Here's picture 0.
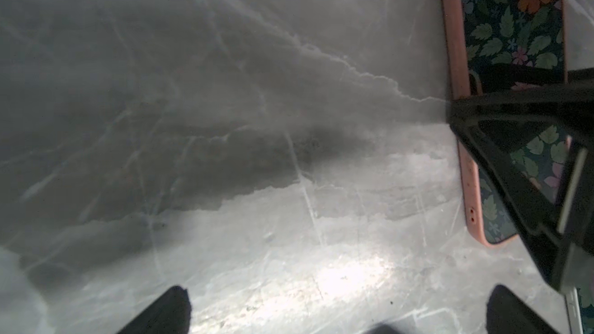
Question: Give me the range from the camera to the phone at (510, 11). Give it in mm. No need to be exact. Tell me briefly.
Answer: The phone at (510, 11) sits about 151mm away.

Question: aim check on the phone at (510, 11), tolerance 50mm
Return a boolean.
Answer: false

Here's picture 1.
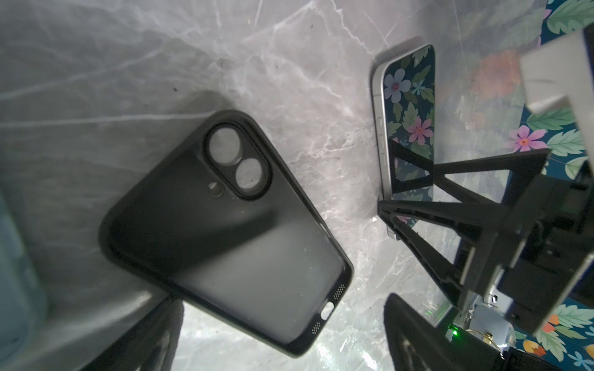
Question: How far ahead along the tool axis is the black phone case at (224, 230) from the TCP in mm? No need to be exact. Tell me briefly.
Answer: The black phone case at (224, 230) is 24mm ahead.

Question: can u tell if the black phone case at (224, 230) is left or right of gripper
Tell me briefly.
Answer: I'm going with left.

